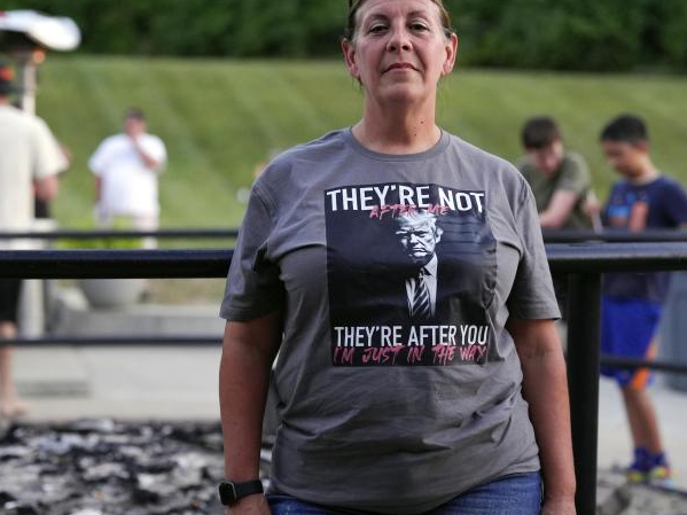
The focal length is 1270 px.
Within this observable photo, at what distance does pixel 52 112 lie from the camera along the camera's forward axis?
25.2 meters

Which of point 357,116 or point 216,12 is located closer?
point 357,116

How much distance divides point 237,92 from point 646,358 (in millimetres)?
22448

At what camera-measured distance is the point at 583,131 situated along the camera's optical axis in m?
25.2

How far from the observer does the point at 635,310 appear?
21.1 feet

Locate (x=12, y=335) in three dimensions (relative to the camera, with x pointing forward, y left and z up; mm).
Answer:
(7238, 1921, -452)

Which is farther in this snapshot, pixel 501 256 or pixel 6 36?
pixel 6 36

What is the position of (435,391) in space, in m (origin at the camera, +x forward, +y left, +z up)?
(2.20, -0.16, -0.23)

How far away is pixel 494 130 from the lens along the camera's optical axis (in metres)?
25.1

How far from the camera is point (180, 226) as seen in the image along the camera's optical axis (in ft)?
59.7

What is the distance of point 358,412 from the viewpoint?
7.18 feet

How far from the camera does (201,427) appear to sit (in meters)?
6.65

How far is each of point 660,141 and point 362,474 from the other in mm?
23501

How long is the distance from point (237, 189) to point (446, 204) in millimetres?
18971

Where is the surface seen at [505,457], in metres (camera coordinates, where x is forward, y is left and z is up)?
(2.31, -0.29, -0.36)

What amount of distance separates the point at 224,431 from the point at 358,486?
30 centimetres

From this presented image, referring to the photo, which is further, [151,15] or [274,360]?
[151,15]

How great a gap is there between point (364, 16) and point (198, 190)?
1881 centimetres

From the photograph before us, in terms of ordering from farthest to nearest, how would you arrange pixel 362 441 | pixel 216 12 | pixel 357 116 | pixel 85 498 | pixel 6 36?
1. pixel 216 12
2. pixel 357 116
3. pixel 6 36
4. pixel 85 498
5. pixel 362 441

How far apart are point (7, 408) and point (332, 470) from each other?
5290 millimetres

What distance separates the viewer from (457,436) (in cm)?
222

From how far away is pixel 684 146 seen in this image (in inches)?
970

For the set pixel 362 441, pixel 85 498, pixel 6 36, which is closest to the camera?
pixel 362 441
